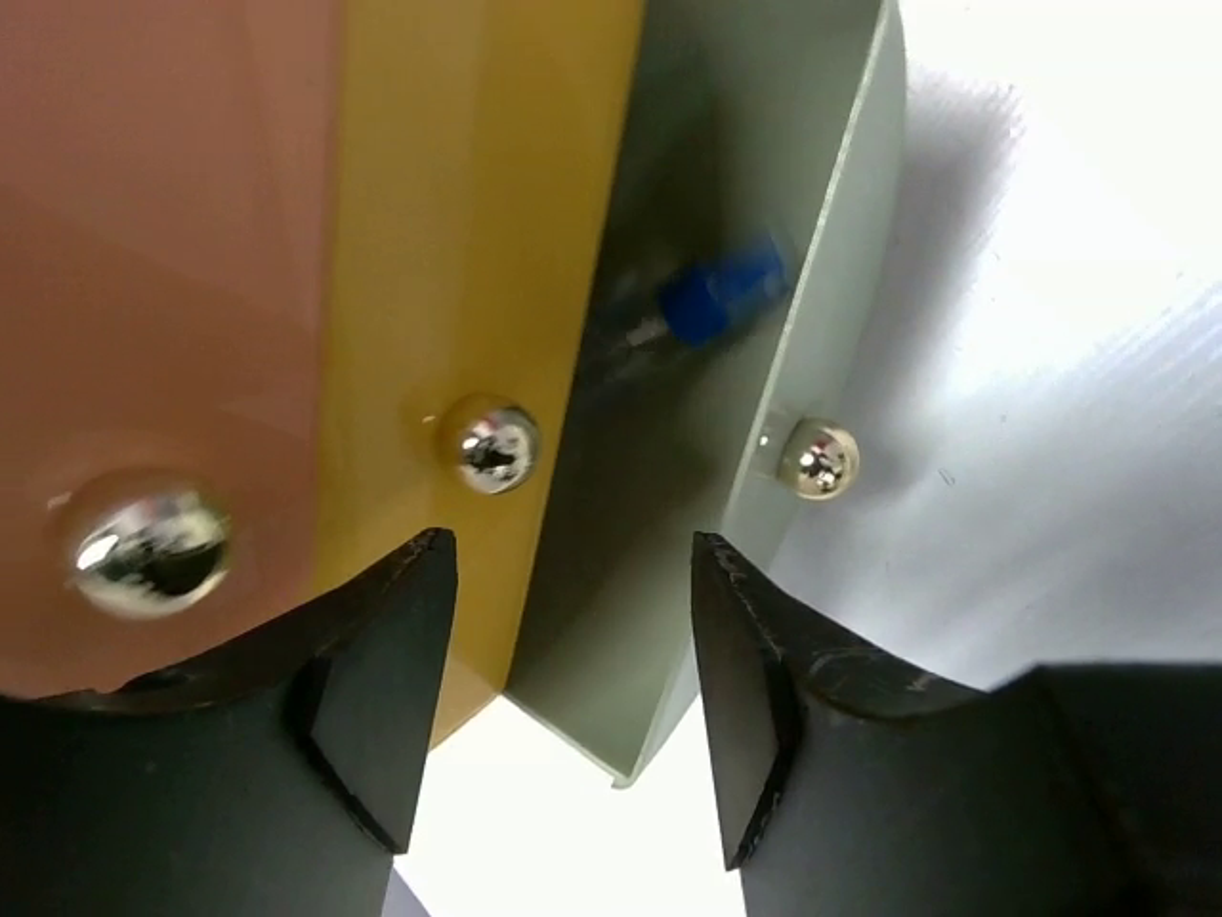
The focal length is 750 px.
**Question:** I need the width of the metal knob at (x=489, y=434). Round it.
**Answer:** 2 cm

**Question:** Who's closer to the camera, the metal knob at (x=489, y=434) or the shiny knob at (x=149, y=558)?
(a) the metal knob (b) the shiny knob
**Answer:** b

